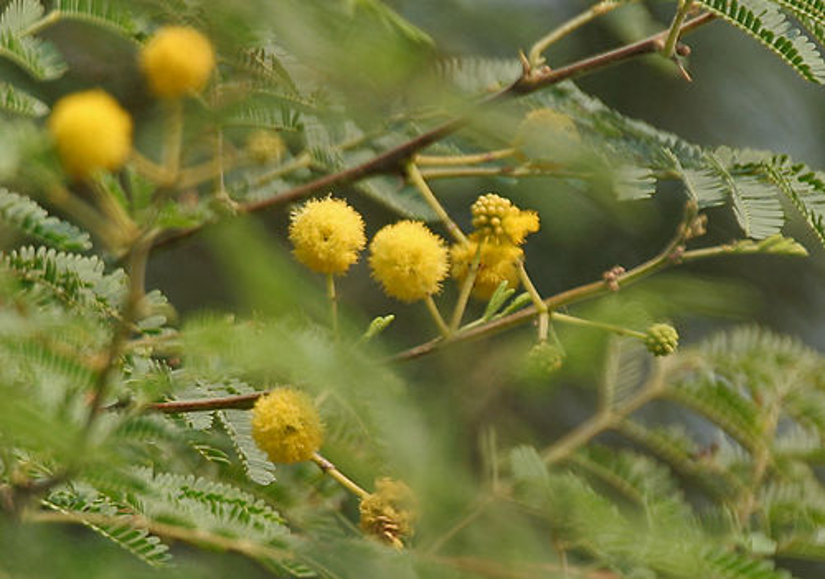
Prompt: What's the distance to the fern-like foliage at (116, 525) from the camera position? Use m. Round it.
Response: The fern-like foliage at (116, 525) sits about 0.29 metres away.

